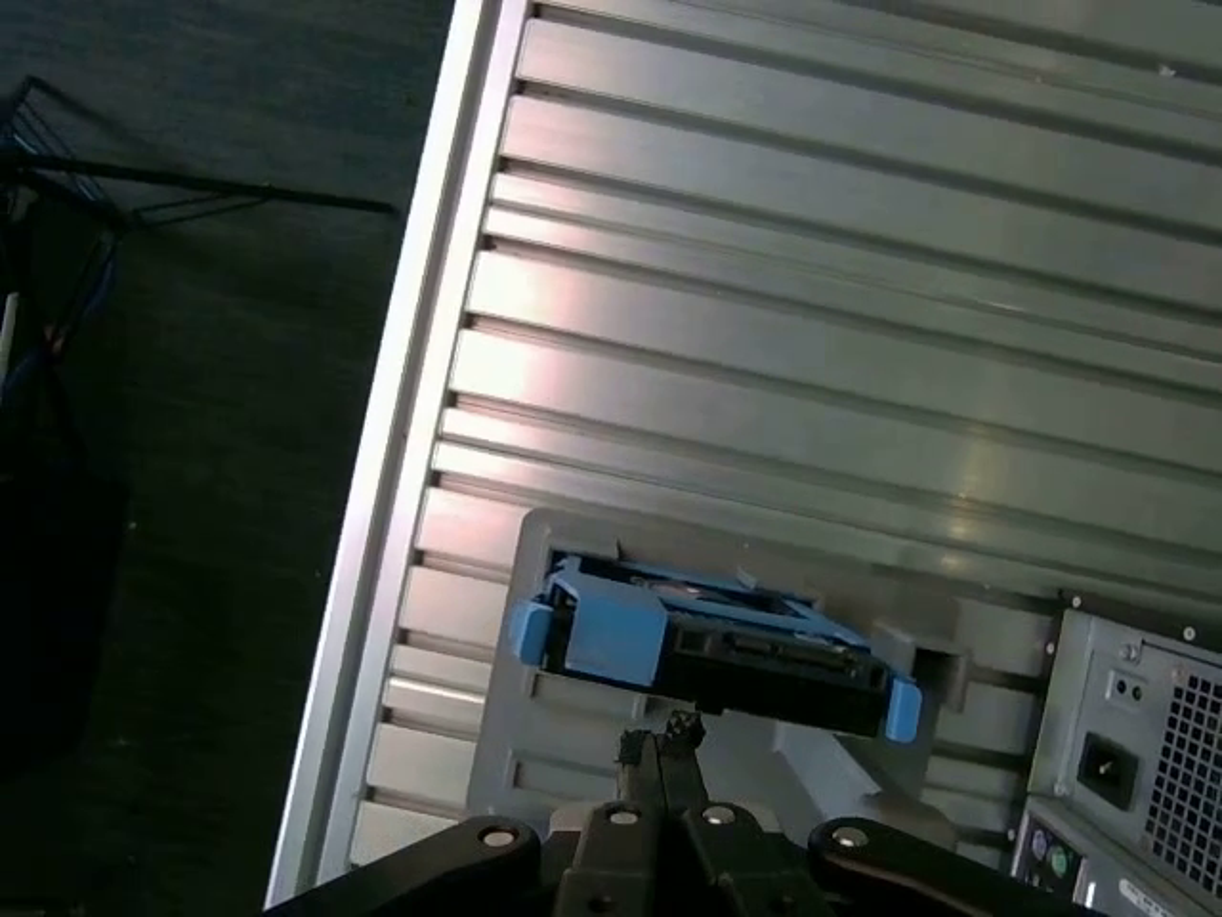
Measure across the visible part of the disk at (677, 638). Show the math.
Actual size ≈ 11.3 cm
Opposite edges: (522, 604), (917, 691)
Size in pixels = sqrt((917 - 522)^2 + (691 - 604)^2) = 404 px
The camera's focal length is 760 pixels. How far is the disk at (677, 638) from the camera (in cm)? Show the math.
Distance = focal length * actual size / size in pixels = 760 * 11.3 / 404 = 21.3 cm
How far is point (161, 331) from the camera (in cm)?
119.7
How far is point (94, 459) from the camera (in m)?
1.191
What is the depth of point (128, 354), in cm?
119.6
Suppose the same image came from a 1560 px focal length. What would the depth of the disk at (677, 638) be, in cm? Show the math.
Distance = focal length * actual size / size in pixels = 1560 * 11.3 / 404 = 43.6 cm
